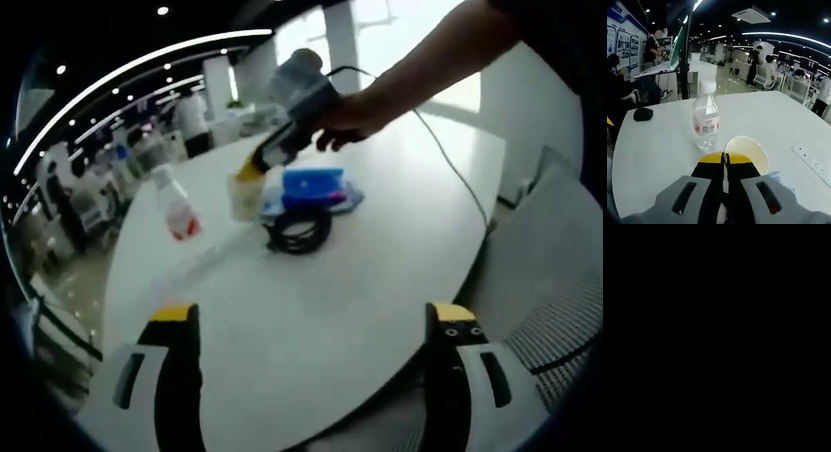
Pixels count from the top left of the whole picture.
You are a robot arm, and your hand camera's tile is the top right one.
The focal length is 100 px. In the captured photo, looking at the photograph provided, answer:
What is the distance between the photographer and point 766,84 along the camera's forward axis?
237.5cm

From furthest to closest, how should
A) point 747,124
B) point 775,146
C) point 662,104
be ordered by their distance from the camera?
point 662,104 → point 747,124 → point 775,146

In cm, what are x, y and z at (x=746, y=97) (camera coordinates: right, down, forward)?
(16.3, -8.6, 57.3)

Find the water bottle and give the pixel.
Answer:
(705,122)

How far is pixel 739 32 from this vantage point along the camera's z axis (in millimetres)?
3677

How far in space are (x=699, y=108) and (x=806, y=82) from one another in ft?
7.10

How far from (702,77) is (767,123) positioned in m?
1.71

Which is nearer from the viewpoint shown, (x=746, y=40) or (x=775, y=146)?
(x=775, y=146)

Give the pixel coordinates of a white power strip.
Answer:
(814, 164)

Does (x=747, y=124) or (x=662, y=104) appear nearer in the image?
(x=747, y=124)

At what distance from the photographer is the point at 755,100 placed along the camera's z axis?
55.2 centimetres

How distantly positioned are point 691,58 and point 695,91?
1.19 meters

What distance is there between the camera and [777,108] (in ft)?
1.65

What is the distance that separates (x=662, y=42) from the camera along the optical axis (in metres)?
3.07

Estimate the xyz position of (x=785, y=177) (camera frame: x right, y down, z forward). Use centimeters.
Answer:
(17.2, 17.8, 17.5)

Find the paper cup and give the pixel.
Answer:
(746,153)

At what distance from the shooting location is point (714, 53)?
15.823 ft

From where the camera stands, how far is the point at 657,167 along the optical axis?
18.0 cm

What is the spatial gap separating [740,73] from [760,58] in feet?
6.14

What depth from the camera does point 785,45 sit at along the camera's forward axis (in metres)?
3.35
